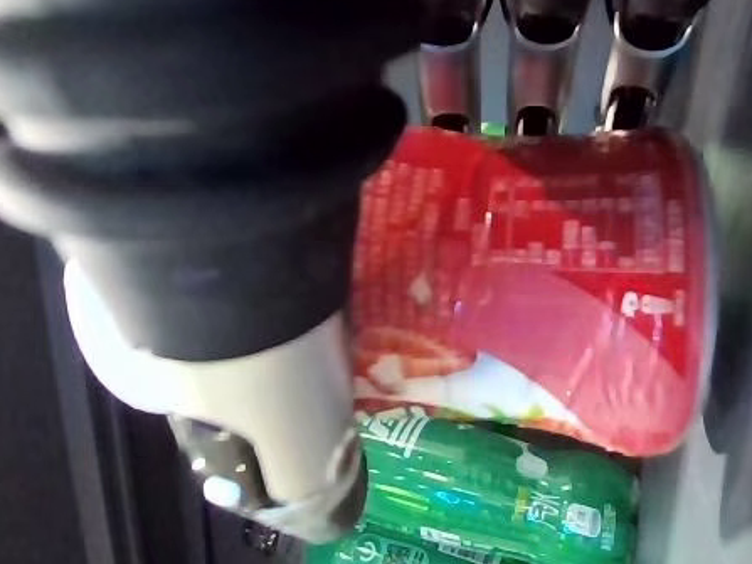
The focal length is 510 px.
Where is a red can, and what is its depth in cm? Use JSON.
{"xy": [534, 290], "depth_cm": 9.2}
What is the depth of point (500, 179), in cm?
9.7
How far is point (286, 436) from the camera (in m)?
0.074
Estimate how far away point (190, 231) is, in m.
0.051
